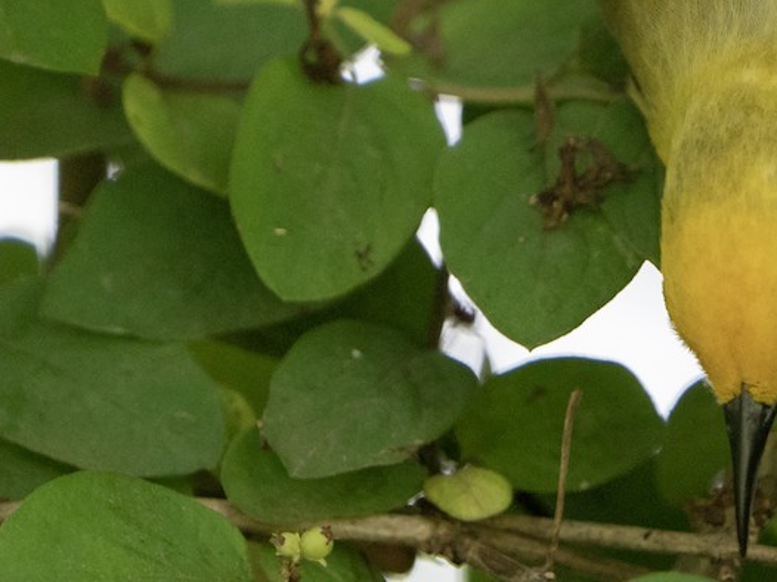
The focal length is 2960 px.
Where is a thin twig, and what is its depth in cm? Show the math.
Position in the image: (563, 467)
Endpoints: (551, 565), (575, 387)
Size in the image = √((575 − 551)² + (565 − 387)²) = 180 px
Real size ≈ 1.9 cm
Distance from the camera = focal length × real size ÷ size in the image = 2960 × 1.9 ÷ 180 = 31.2 cm
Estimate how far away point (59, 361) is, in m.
0.31
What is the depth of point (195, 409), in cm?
30.2
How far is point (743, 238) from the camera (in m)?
0.35
